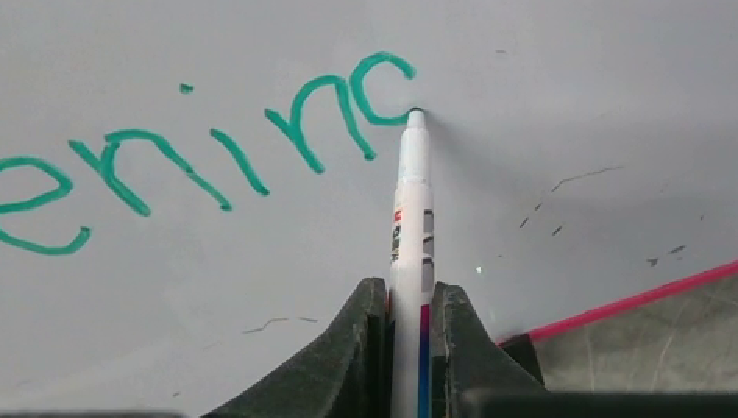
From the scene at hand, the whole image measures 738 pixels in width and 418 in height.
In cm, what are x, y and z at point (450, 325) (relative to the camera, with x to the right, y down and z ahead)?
(1.4, 2.0, 11.7)

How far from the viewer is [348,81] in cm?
17.4

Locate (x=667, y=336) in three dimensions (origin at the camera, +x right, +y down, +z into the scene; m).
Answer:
(0.130, 0.055, 0.281)

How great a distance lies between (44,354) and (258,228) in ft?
0.291

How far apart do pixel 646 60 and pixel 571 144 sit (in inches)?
1.22

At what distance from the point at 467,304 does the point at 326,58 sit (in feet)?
0.240

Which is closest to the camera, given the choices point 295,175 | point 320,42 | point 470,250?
point 320,42

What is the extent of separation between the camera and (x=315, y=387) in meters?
0.093

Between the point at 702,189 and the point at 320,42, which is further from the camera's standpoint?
the point at 702,189

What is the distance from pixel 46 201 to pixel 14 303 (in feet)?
0.141

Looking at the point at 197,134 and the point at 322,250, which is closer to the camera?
the point at 197,134

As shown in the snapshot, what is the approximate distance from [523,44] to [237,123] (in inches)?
2.99

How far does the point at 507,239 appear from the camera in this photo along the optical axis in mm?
214

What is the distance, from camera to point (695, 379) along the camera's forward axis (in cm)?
27.6

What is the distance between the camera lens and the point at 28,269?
207 mm

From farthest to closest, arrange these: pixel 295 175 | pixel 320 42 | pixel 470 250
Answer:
pixel 470 250
pixel 295 175
pixel 320 42

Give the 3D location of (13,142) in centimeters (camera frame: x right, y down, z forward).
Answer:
(-8.8, -1.7, 17.9)

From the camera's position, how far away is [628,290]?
0.770 ft

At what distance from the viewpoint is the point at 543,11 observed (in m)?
0.164

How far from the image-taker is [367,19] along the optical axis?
0.163 m

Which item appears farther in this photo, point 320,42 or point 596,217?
point 596,217

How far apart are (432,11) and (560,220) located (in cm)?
8.3

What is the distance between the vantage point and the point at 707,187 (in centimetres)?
20.5
